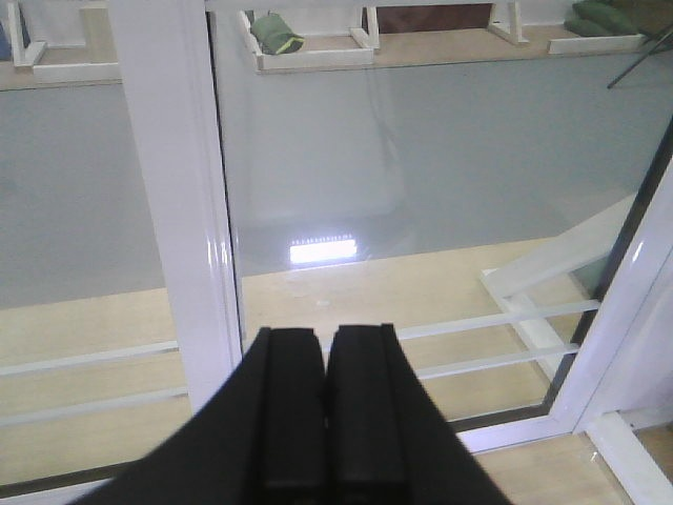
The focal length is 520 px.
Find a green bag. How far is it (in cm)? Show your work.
Pixel: (276, 32)
Endpoints: (256, 20), (291, 53)
Span in the image = sqrt((291 - 256)**2 + (53 - 20)**2) = 48 px
True span ~ 4.4 cm
Distance from the camera = focal length * true span / span in the image = 520 * 4.4 / 48 = 47.7 cm
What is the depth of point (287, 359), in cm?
10.3
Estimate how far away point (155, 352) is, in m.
0.725
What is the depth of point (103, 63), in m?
0.480
